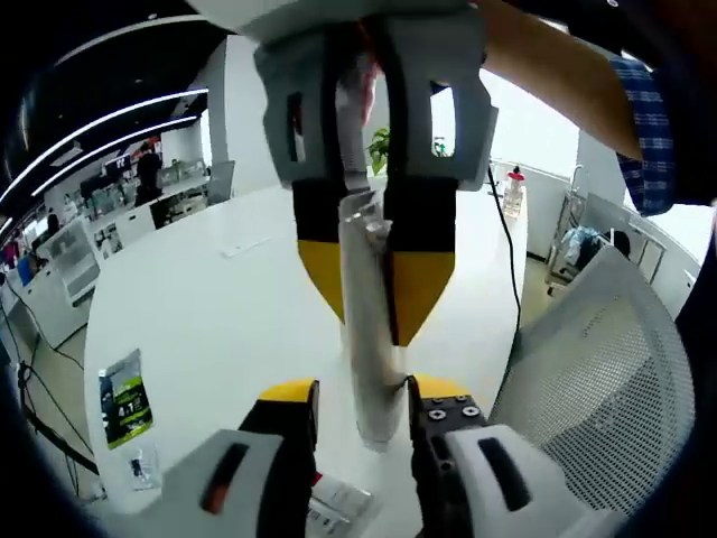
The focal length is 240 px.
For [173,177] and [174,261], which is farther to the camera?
[173,177]

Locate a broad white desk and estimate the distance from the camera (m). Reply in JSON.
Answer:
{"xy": [213, 325], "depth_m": 0.313}

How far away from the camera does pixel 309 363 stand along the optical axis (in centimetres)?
26.9

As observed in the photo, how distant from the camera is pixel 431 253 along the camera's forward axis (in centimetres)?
7.2

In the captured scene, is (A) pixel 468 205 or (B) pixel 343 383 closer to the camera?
(B) pixel 343 383

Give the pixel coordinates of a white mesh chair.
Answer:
(605, 371)

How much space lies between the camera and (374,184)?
1.102 m

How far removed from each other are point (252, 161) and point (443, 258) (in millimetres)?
3149

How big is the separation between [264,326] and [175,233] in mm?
687

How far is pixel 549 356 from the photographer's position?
0.204m

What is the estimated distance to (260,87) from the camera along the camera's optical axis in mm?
2120

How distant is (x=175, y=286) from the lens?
397 millimetres

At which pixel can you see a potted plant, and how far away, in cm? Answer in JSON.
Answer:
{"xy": [381, 146], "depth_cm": 102.6}

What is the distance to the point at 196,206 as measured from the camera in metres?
2.360

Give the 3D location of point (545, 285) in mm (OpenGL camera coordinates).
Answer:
(1639, -141, -1656)

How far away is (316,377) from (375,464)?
0.124 m

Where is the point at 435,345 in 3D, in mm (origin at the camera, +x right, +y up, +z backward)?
(96, -100, -289)

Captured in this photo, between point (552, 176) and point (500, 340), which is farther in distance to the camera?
point (552, 176)

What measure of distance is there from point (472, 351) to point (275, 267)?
1.275 ft

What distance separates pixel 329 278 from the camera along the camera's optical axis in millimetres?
92
